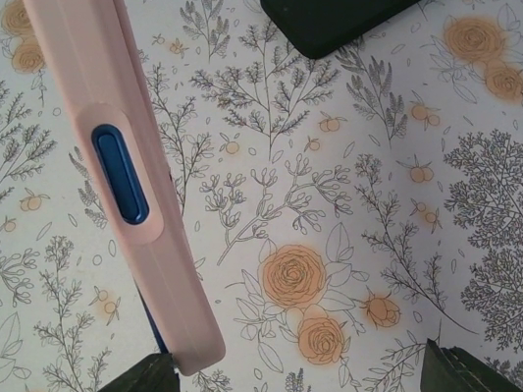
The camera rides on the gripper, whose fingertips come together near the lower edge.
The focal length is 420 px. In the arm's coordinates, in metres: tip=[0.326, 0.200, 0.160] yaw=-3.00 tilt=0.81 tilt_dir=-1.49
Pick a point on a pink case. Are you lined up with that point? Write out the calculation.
Pink case: pixel (79, 21)
Going straight down, the gripper lands at: (298, 381)
Offset right in the picture ≈ -0.039 m
Offset up in the picture ≈ 0.053 m
Picture right, in the arm's axes = (cos(yaw), sin(yaw)) = (cos(-3.00), sin(-3.00)) = (-0.990, -0.141)
Picture up, in the arm's axes = (-sin(yaw), cos(yaw)) = (0.141, -0.990)
Move = offset right × picture right + offset up × picture up = -0.039 × (-0.990, -0.141) + 0.053 × (0.141, -0.990) = (0.046, -0.047) m
Target = tip + move = (0.326, 0.200) + (0.046, -0.047) = (0.372, 0.153) m
Length of the move = √(0.046² + (-0.047)²) = 0.066 m
Lined up (within 0.02 m)? 0.066 ≥ 0.02, so no
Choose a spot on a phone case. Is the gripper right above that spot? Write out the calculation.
Phone case: pixel (320, 49)
Going straight down, the gripper lands at: (298, 381)
Offset right in the picture ≈ 0.015 m
Offset up in the picture ≈ 0.221 m
Picture right, in the arm's axes = (cos(yaw), sin(yaw)) = (cos(-3.00), sin(-3.00)) = (-0.990, -0.141)
Picture up, in the arm's axes = (-sin(yaw), cos(yaw)) = (0.141, -0.990)
Move = offset right × picture right + offset up × picture up = 0.015 × (-0.990, -0.141) + 0.221 × (0.141, -0.990) = (0.016, -0.221) m
Target = tip + move = (0.326, 0.200) + (0.016, -0.221) = (0.342, -0.021) m
Length of the move = √(0.016² + (-0.221)²) = 0.222 m
Lined up (within 0.02 m)? 0.222 ≥ 0.02, so no
